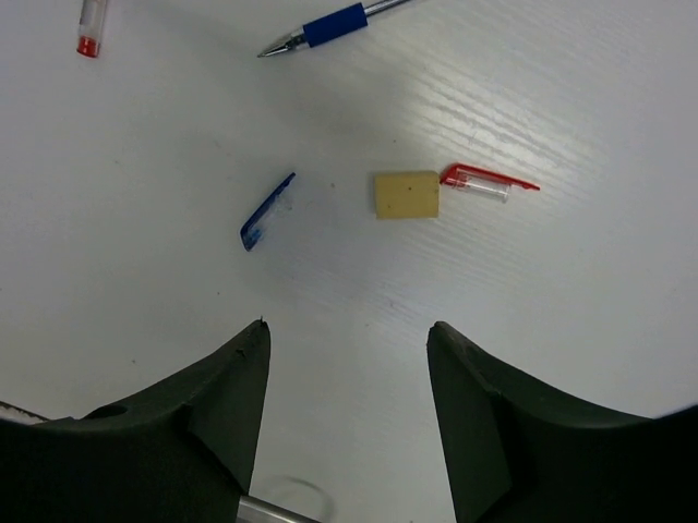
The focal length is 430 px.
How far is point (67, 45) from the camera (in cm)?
21.2
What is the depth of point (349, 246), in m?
0.24
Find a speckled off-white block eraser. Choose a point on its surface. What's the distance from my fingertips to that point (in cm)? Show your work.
Where the fingertips would meet: at (348, 329), depth ≈ 14.9 cm
Speckled off-white block eraser: at (406, 195), depth ≈ 21.8 cm
Forward = object depth − fingertip depth = 21.8 − 14.9 = 6.9 cm
Right of the fingertips ≈ 2.8 cm
Down from the fingertips ≈ -5.8 cm
Distance = √(forward² + right² + down²) = √(6.9² + 2.8² + (-5.8)²) = 9.4 cm
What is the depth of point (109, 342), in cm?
27.5
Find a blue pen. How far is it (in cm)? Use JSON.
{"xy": [347, 21], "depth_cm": 19.7}
